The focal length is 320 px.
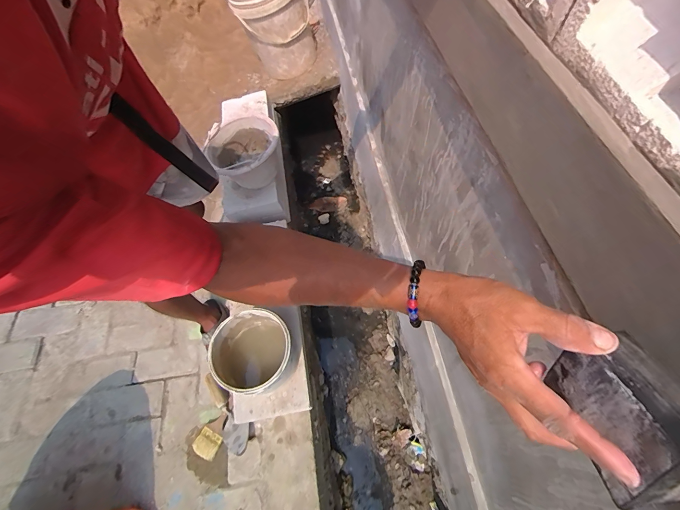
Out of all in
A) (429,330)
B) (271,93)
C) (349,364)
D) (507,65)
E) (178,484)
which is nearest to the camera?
(507,65)

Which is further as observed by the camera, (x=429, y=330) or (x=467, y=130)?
(x=429, y=330)

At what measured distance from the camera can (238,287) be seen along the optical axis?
304 millimetres

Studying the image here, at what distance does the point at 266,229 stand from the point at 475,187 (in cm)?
30.3

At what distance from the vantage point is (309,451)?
33.59 inches

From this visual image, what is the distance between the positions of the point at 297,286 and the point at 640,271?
261 mm

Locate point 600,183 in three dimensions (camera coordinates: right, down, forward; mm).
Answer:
(196, -54, 241)

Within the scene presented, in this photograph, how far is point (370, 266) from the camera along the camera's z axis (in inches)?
11.37

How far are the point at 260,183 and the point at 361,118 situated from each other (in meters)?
0.420

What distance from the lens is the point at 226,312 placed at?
1.066 meters

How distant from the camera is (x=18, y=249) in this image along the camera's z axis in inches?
7.09

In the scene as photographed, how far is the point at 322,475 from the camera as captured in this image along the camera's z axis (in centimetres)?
89.5

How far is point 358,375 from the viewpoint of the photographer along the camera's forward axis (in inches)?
49.35

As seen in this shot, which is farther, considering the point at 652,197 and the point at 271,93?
the point at 271,93

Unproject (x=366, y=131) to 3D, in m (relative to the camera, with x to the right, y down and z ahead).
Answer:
(0.088, -0.414, 1.074)

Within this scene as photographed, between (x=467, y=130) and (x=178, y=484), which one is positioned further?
(x=178, y=484)

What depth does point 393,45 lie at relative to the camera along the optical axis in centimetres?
72.1

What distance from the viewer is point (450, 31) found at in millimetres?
425

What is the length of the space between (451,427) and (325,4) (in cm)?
175.0

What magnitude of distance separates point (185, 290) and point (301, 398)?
1.961 feet

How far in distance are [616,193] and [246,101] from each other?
132.9 centimetres

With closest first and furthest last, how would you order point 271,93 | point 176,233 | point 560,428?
point 560,428 < point 176,233 < point 271,93

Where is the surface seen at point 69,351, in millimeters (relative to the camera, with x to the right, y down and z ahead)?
(-846, 302, 1001)
